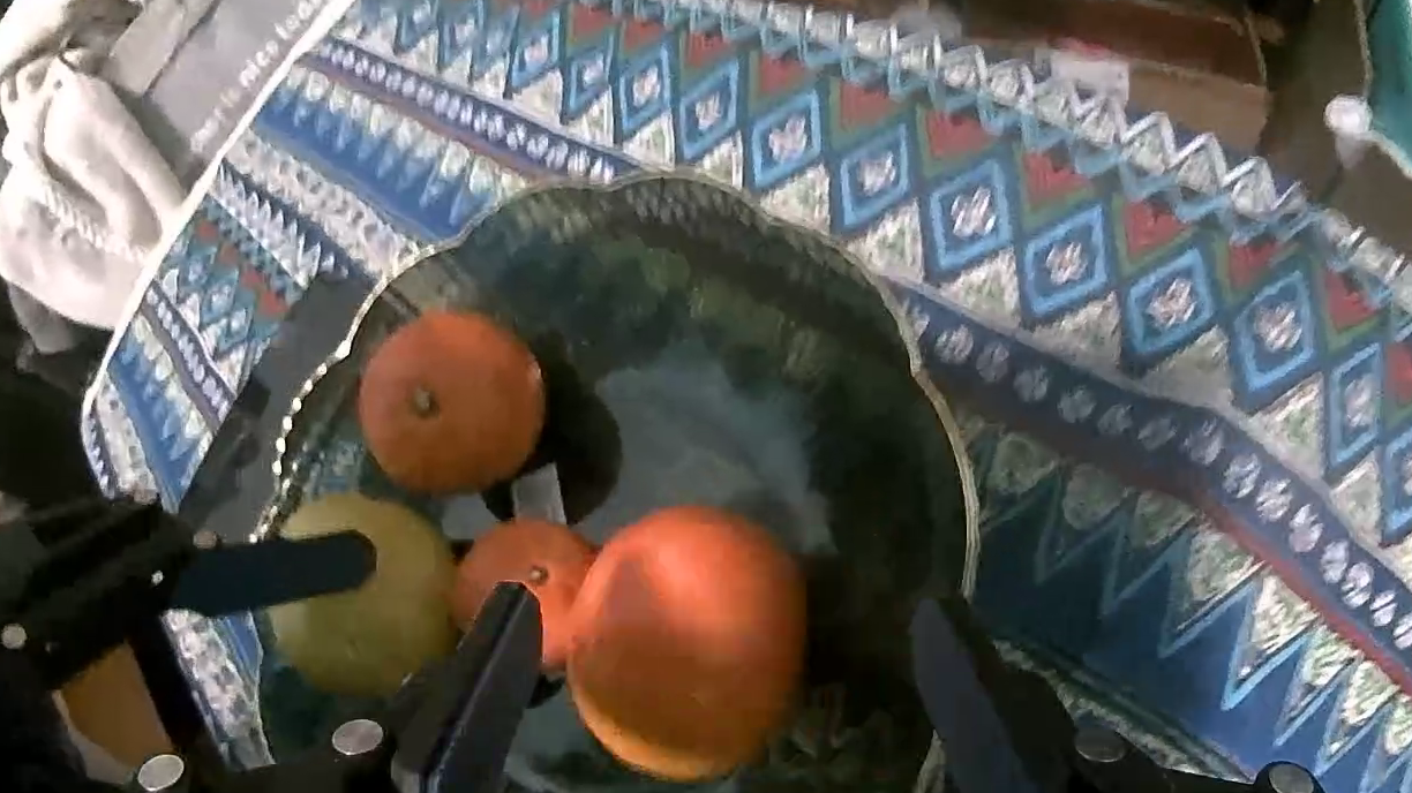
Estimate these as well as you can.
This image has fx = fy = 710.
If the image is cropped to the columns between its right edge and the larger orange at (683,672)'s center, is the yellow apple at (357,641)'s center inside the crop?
no
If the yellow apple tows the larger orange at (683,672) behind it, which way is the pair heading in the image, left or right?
left
